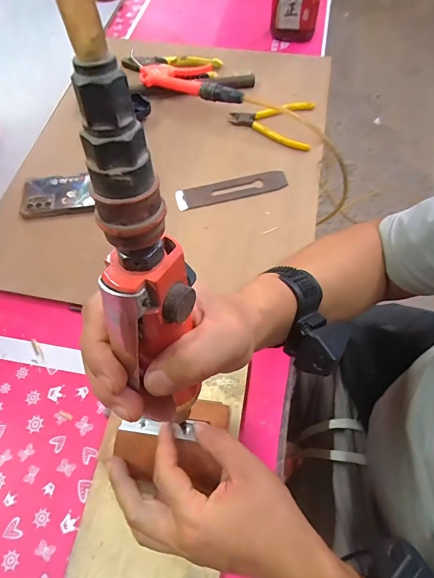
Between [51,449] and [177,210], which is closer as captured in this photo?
[51,449]

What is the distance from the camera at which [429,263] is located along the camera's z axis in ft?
1.064

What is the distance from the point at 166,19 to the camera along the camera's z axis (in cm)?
80.3

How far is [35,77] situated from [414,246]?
75.3 centimetres

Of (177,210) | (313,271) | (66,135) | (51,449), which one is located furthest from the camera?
(66,135)

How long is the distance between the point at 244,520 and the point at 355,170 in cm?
138.2

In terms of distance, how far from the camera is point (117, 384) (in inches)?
7.17

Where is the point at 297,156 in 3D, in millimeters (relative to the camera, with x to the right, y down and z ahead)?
(130, -214, 577)

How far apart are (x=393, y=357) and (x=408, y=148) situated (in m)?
1.225

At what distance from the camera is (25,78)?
0.708m

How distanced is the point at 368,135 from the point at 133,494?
147.6cm

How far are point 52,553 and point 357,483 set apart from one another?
0.347 metres

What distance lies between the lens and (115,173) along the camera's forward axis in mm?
119

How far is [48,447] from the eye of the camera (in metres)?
0.402

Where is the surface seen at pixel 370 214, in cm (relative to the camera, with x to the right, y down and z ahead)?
(56.3, -27.4, 131.6)

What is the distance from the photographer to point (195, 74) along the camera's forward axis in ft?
2.071

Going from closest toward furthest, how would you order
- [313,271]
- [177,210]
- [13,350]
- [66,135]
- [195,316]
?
[195,316]
[313,271]
[13,350]
[177,210]
[66,135]

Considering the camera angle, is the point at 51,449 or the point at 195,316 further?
the point at 51,449

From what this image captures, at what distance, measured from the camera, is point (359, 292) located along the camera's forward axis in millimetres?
359

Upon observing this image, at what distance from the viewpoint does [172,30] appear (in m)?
0.811

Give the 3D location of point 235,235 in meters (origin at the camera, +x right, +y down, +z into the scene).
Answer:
(0.026, -0.077, 0.516)

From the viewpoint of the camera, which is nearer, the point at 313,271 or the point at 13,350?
the point at 313,271

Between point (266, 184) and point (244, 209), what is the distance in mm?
58
